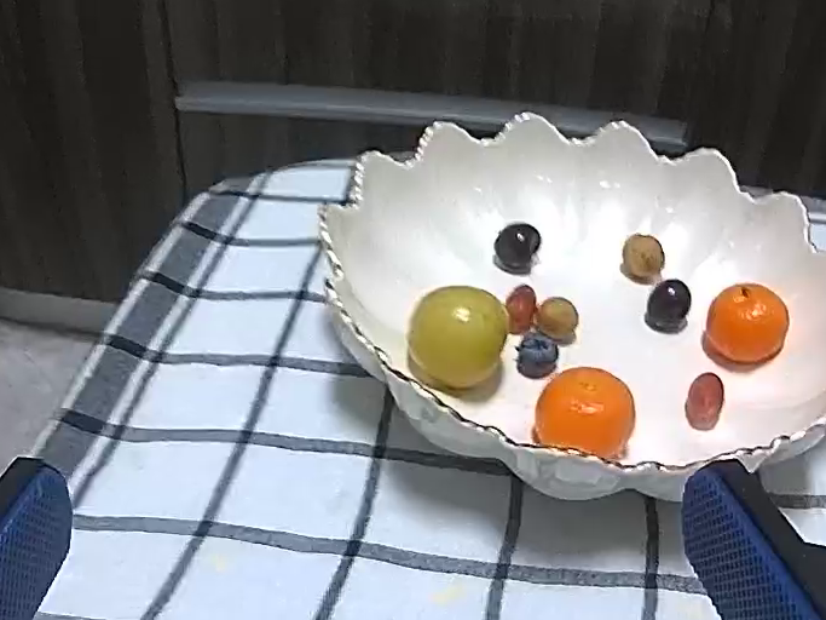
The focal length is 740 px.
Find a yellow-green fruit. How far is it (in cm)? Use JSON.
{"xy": [455, 339], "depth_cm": 33.0}
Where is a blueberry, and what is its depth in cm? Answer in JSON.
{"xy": [670, 300], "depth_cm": 38.4}
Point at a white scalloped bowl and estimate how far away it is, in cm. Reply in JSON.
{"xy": [415, 230], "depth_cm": 42.6}
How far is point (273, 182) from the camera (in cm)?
52.4
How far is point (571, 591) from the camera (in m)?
0.267
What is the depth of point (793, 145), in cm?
75.3
